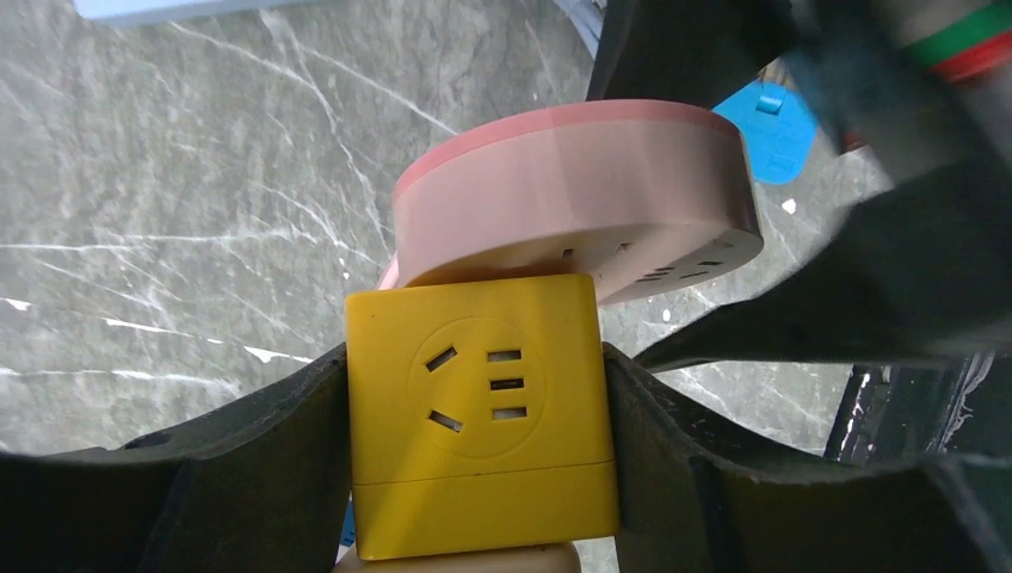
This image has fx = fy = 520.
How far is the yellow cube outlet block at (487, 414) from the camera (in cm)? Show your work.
Real size: about 5.7 cm
Endpoints: (351, 427), (607, 404)
Size in the image = sqrt((607 - 351)^2 + (427 - 404)^2) = 257 px
Depth = focal length * real size / size in the image = 520 * 5.7 / 257 = 11.5 cm
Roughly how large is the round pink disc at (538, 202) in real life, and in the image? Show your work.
Real size: about 8.6 cm
Endpoints: (393, 202), (753, 202)
Size in the image = 753 - 393 = 360 px
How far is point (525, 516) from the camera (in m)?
0.109
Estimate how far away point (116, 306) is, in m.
0.387
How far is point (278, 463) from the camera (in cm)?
8.8
